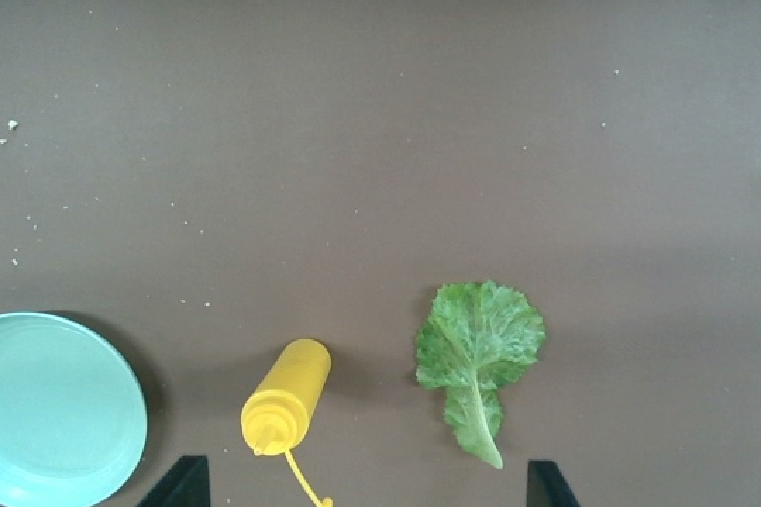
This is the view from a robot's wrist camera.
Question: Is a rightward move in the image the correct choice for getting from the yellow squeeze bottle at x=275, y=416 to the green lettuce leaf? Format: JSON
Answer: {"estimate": "yes"}

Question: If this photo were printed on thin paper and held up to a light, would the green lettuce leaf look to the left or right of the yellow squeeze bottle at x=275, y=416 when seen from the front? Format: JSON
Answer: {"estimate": "right"}

